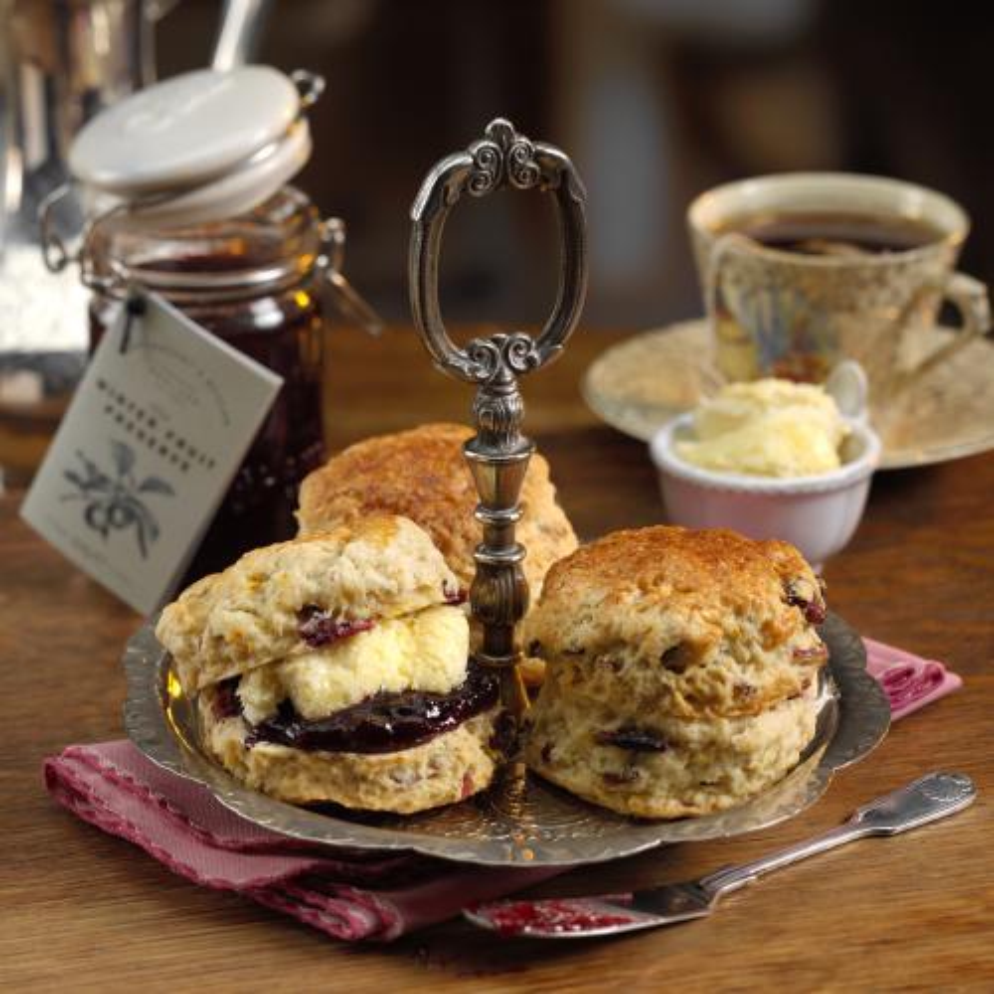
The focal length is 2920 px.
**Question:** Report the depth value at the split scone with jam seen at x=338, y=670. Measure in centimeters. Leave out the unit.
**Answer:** 71.3

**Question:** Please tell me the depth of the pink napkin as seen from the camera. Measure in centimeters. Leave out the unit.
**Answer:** 72.5

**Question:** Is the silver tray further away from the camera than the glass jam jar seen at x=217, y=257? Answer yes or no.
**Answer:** No.

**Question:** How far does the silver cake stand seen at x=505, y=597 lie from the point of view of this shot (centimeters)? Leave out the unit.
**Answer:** 75.6

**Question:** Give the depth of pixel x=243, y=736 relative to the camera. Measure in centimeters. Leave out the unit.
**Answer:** 72.0

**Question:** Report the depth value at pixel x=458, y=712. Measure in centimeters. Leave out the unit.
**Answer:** 72.3

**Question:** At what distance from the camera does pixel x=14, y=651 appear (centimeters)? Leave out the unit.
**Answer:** 88.0

